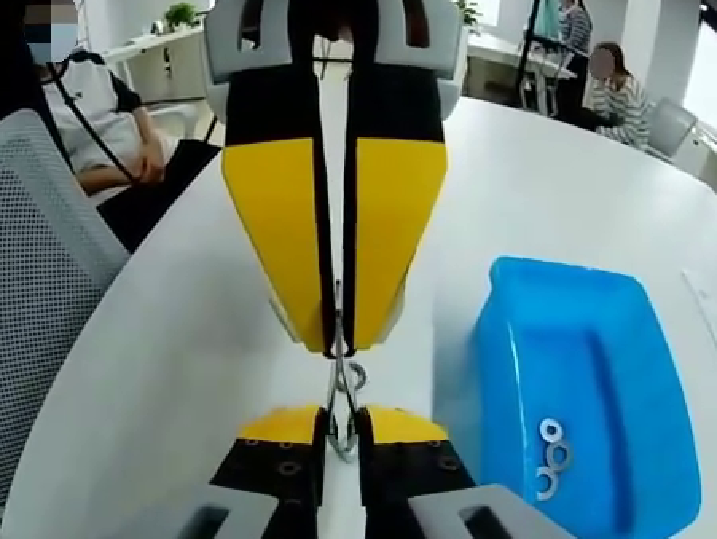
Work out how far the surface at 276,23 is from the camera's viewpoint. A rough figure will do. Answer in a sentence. It's about 7 cm away.
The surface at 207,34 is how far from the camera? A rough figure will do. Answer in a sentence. That's 7 cm.
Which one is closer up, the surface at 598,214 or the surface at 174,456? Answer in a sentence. The surface at 174,456 is closest.
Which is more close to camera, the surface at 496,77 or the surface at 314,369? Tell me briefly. The surface at 314,369, I think.
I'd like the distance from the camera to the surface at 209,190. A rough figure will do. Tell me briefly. Somewhere near 30 cm.
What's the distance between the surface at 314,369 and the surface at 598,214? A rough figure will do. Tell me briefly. Roughly 36 cm in a straight line.
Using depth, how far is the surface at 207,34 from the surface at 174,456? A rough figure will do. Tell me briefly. Approximately 18 cm.
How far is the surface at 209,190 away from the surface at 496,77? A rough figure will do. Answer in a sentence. The distance is about 264 cm.
